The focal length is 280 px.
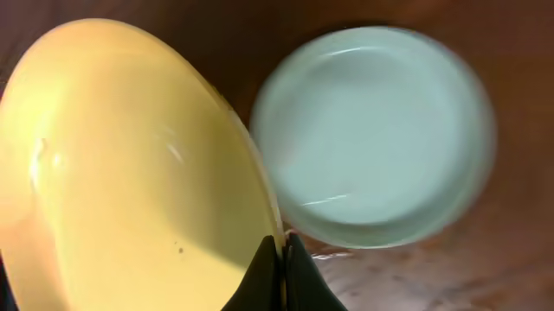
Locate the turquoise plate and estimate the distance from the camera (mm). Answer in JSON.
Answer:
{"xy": [380, 130], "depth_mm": 249}

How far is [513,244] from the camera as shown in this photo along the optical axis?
22.7 centimetres

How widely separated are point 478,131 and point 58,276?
294mm

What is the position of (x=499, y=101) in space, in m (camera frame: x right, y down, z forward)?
(0.186, -0.044, 0.230)

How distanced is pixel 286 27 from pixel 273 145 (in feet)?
0.38

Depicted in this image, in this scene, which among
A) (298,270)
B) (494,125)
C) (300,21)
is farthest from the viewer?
(300,21)

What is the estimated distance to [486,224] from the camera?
231 millimetres

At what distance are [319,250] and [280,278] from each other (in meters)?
0.20

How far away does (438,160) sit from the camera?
9.39 inches

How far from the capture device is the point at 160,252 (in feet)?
0.34

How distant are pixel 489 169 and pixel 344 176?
117 mm

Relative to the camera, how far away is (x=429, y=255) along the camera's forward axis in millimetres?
240

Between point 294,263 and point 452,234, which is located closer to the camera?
point 294,263

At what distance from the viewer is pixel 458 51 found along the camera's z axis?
236mm

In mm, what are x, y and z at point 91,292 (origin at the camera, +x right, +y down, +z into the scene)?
(-77, 58, 117)

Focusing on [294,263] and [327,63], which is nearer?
[294,263]

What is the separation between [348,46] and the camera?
0.821ft

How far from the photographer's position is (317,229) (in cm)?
25.3
